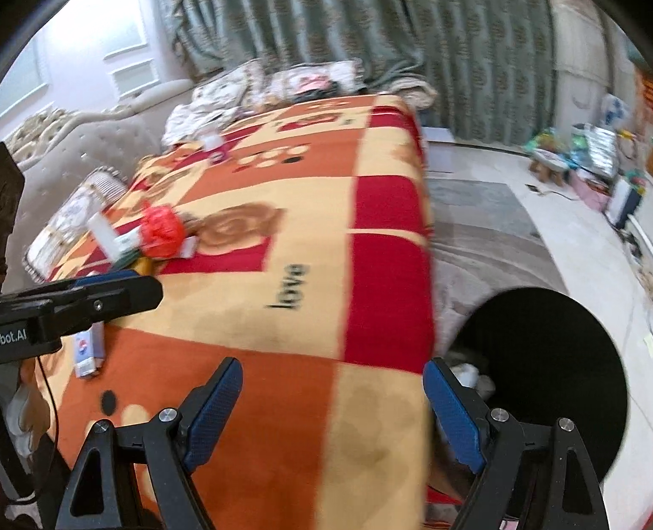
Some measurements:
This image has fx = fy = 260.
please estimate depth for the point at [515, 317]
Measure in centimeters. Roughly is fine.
The point at [515, 317] sits about 18 centimeters away.
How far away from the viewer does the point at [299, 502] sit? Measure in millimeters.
Roughly 99 millimeters.
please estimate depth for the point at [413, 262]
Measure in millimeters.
219 millimeters or so.
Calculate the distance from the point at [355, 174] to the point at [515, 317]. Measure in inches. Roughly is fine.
roughly 11 inches
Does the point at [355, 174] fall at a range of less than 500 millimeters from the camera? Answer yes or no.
Yes
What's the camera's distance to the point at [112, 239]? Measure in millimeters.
Around 287 millimeters.
